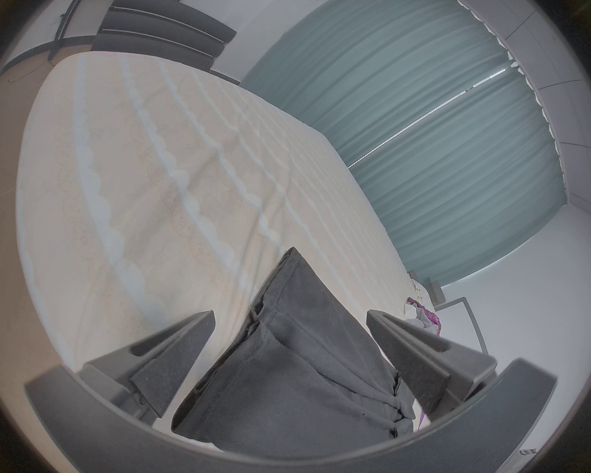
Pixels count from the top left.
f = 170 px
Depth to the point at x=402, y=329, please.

In camera coordinates, the point at x=402, y=329 has a depth of 6.5 centimeters.

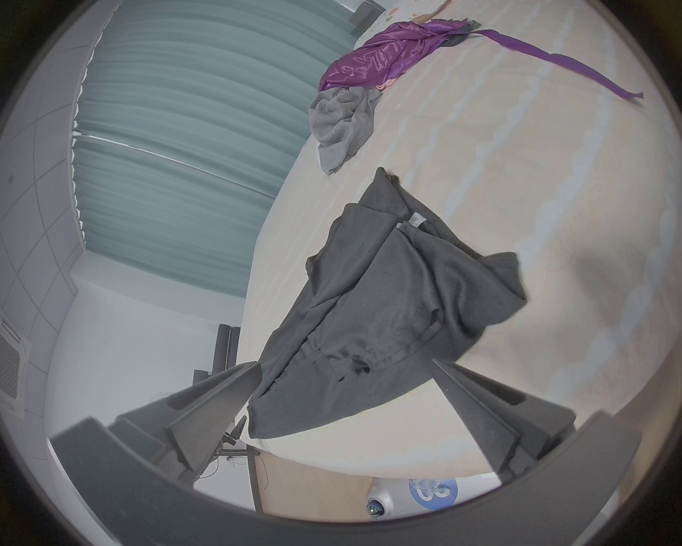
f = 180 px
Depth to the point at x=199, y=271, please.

In camera coordinates, the point at x=199, y=271 has a depth of 202.3 centimeters.

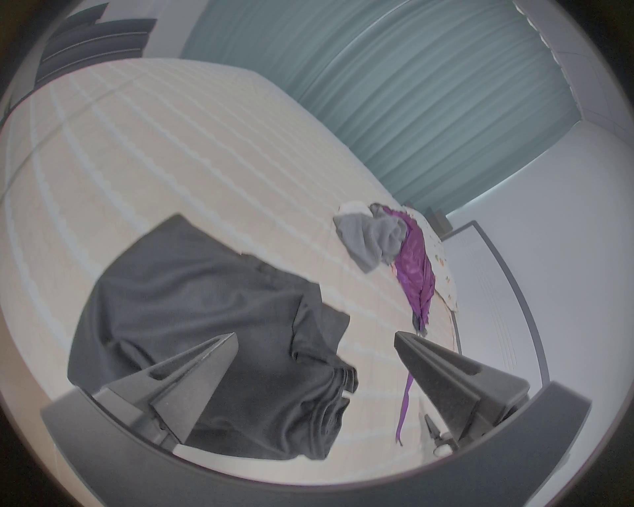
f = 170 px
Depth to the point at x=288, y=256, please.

In camera coordinates, the point at x=288, y=256 has a depth of 27.1 centimeters.

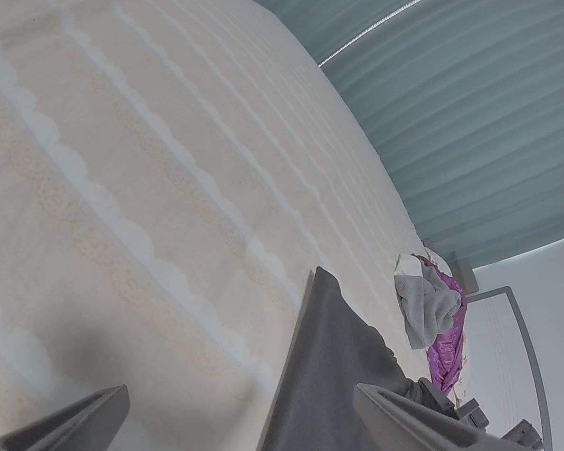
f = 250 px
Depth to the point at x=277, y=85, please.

In camera coordinates, the point at x=277, y=85 has a depth of 42.2 centimeters.

